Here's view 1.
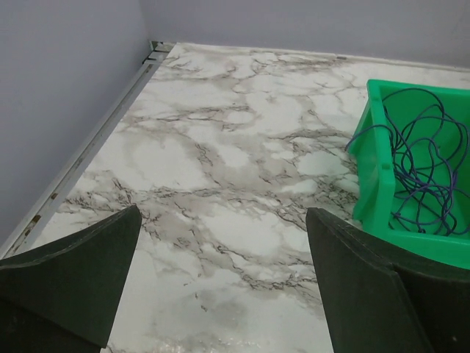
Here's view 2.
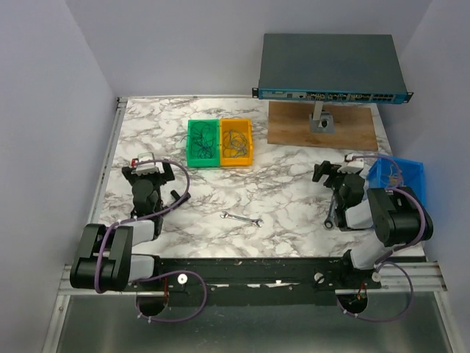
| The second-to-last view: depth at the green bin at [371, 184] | 9.6 inches |
